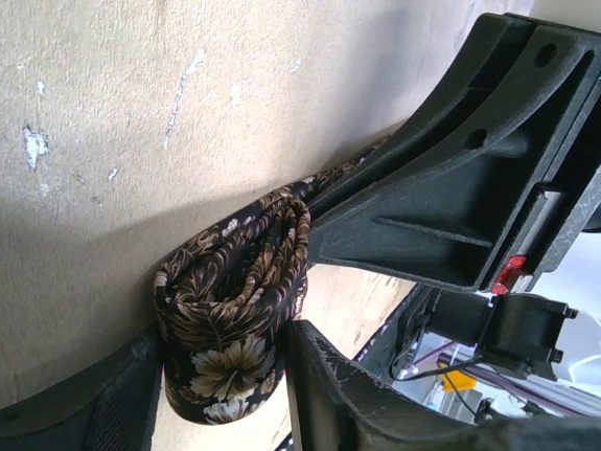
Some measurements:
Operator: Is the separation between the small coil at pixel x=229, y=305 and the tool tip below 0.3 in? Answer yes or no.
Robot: no
